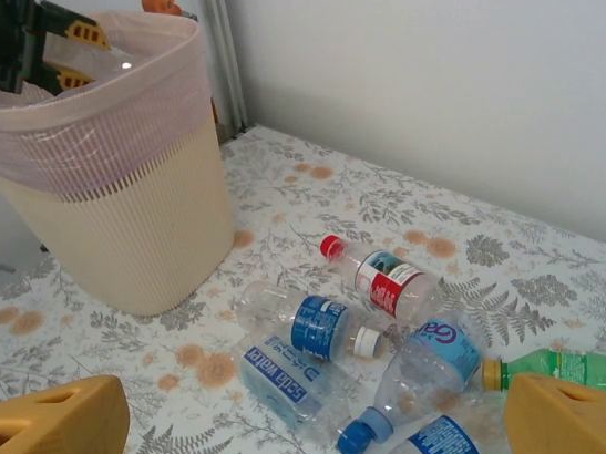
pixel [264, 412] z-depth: 45.3 cm
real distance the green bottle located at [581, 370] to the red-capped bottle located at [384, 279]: 20.6 cm
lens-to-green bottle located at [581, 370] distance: 38.9 cm
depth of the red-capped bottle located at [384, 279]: 49.2 cm
